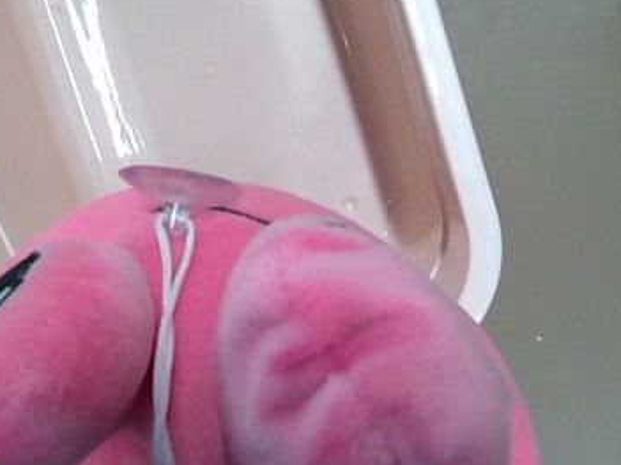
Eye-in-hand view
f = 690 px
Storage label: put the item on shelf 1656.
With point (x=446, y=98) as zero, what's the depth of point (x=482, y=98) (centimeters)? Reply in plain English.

Depth-wise, point (x=482, y=98) exceeds point (x=446, y=98) by 13.4 cm.

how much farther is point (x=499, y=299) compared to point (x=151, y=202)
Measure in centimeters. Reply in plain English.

Seen from the camera, point (x=499, y=299) lies further off than point (x=151, y=202) by about 26.8 cm.

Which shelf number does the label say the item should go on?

The label says it should go on shelf 1656.

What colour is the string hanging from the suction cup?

White

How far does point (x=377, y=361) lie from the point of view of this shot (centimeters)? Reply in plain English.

From where the picture was taken, point (x=377, y=361) is about 10.7 cm away.

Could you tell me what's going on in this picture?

A pink plush toy fills the lower part of the view, with a clear suction cup attached to it by a looped string. Behind it is a shiny, pale plastic tray with a rounded corner. A plain greyish surface shows on the right.

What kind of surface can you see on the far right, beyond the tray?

A plain greyish surface

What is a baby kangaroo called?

A joey

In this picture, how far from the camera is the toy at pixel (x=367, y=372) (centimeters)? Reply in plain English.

The camera is separated from the toy at pixel (x=367, y=372) by 10.6 cm.

